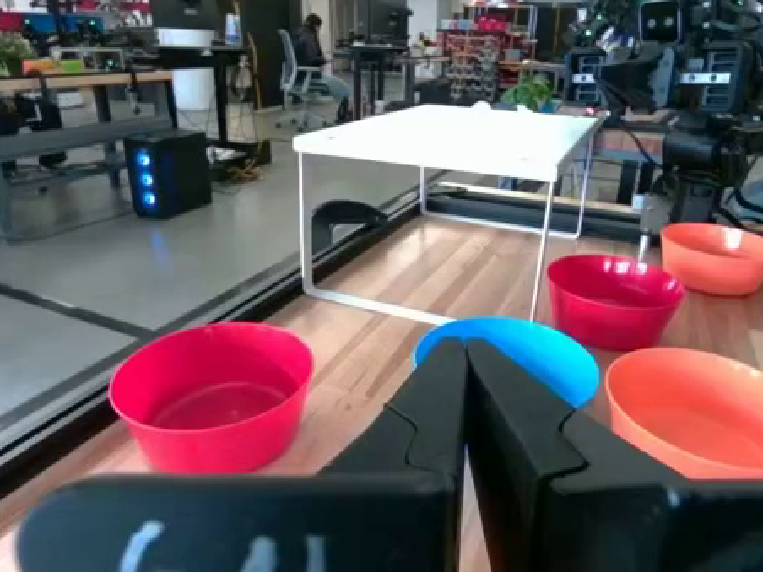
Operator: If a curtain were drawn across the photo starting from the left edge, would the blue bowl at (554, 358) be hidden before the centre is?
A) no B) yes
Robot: A
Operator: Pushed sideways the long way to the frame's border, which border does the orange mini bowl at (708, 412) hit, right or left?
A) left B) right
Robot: A
